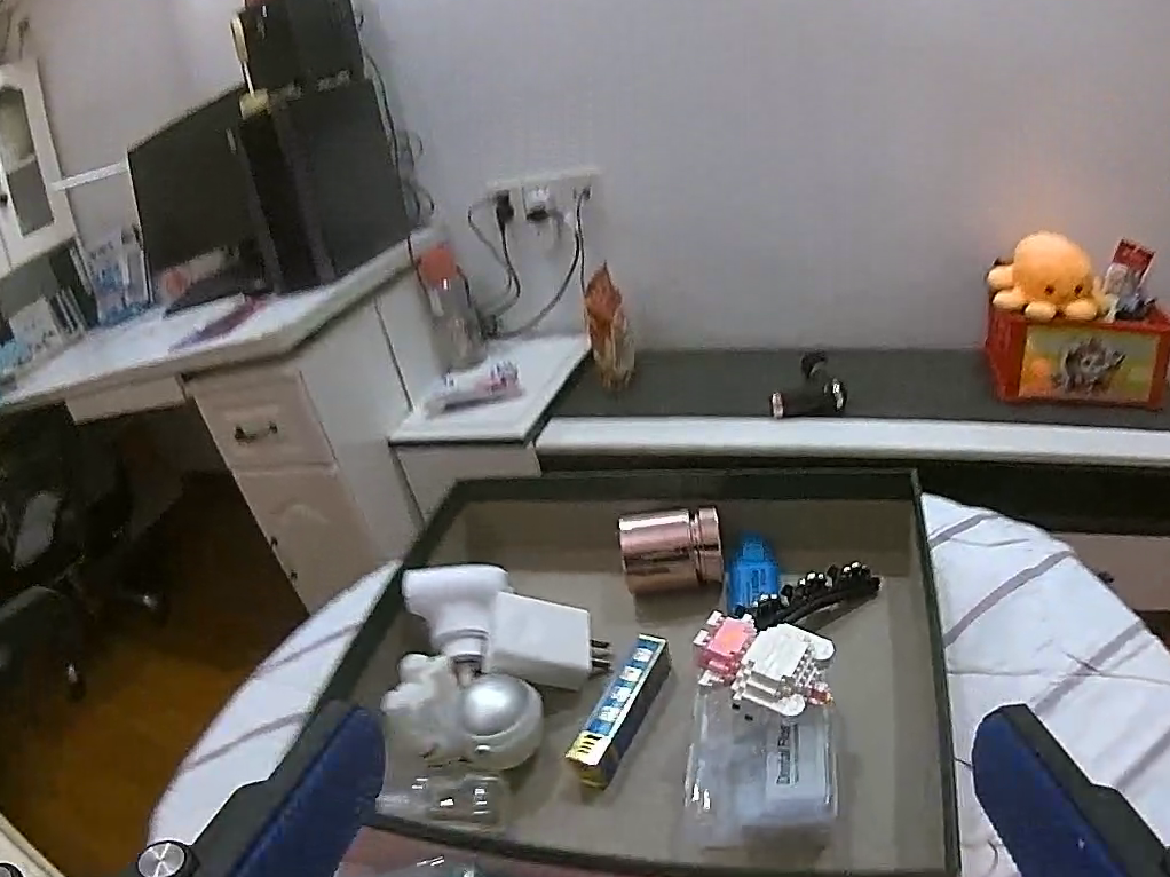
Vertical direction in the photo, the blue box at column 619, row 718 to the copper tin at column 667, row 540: up.
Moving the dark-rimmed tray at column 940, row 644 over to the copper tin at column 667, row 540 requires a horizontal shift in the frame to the left.
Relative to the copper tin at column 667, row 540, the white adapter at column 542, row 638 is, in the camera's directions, 0.061 metres left, 0.046 metres down and 0.040 metres back.
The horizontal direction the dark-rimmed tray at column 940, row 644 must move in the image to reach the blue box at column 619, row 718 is left.
